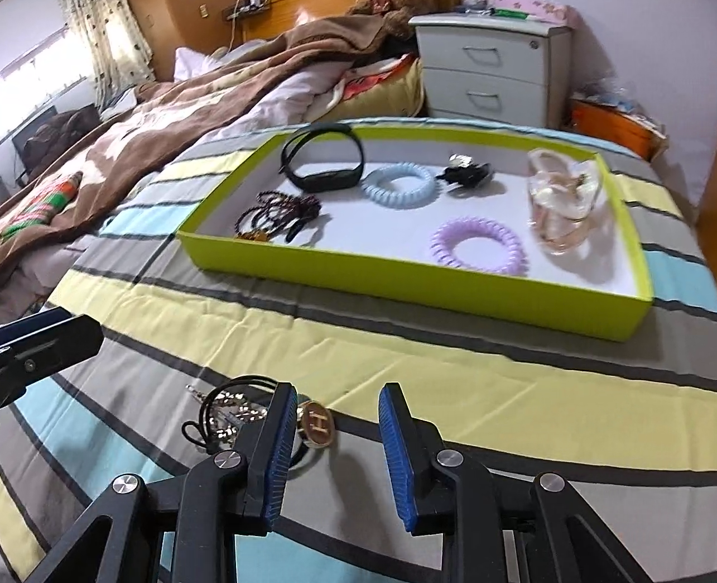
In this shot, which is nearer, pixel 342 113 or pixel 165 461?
pixel 165 461

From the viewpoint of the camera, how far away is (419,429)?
0.091m

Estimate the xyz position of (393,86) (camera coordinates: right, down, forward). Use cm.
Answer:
(10.9, -59.5, 87.1)

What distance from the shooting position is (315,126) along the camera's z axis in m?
0.223

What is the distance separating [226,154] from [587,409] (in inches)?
16.65

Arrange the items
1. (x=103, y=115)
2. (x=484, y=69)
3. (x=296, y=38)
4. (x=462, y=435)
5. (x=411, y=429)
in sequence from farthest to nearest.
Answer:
(x=103, y=115)
(x=296, y=38)
(x=484, y=69)
(x=462, y=435)
(x=411, y=429)

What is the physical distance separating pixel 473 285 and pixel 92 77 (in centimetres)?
291.7

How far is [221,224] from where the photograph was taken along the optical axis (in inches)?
9.57

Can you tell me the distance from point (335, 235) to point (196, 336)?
0.107 meters

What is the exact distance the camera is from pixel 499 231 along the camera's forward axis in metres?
0.191

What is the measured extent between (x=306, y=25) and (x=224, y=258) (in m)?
1.163

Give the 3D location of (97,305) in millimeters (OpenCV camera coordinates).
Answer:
(-216, 9, 226)

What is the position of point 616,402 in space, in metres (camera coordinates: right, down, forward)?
(0.120, 0.048, 0.119)

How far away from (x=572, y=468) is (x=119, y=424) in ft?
0.755

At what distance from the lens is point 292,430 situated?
0.327 ft

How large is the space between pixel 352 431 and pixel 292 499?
0.039 metres

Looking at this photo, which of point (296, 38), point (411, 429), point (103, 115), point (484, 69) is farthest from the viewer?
point (103, 115)

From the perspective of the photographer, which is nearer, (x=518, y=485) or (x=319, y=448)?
(x=518, y=485)

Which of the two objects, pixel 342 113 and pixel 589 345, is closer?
pixel 589 345

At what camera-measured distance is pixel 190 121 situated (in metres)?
0.774

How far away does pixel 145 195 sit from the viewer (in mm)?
354

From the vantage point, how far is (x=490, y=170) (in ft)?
0.741

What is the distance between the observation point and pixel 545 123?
756mm
